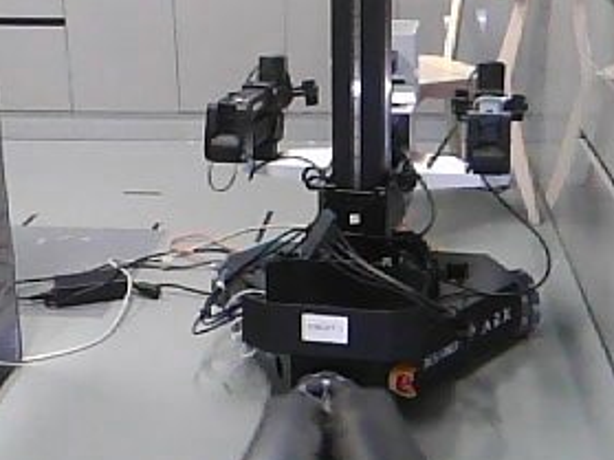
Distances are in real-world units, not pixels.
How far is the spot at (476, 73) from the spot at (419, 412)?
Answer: Approx. 0.74 metres.
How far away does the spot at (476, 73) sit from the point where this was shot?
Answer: Approx. 2.34 metres.
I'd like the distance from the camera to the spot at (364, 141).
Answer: Approx. 2.11 metres.
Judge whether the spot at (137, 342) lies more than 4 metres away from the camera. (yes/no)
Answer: No.
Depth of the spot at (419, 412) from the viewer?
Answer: Approx. 2.10 metres.
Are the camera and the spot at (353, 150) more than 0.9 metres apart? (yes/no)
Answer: Yes.
